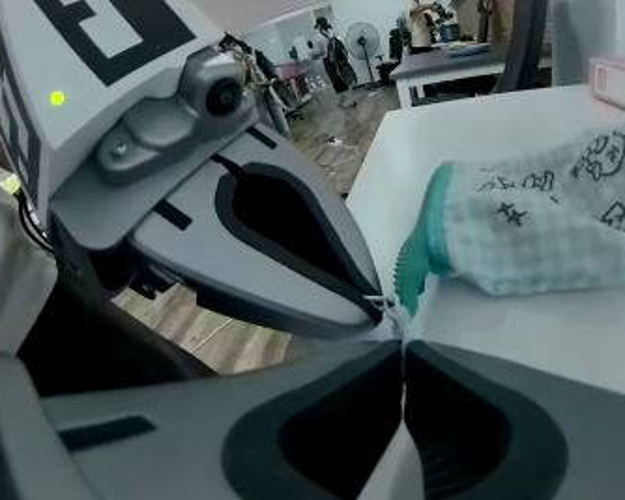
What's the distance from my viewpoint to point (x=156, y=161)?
About 10.9 cm from the camera.
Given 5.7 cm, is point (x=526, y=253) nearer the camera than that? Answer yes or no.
No
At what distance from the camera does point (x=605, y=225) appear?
Close to 9.1 cm.
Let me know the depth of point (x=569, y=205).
Roughly 12.3 cm.
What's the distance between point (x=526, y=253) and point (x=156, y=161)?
Best guess: 17.2 cm.
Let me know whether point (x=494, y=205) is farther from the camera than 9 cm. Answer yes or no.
Yes
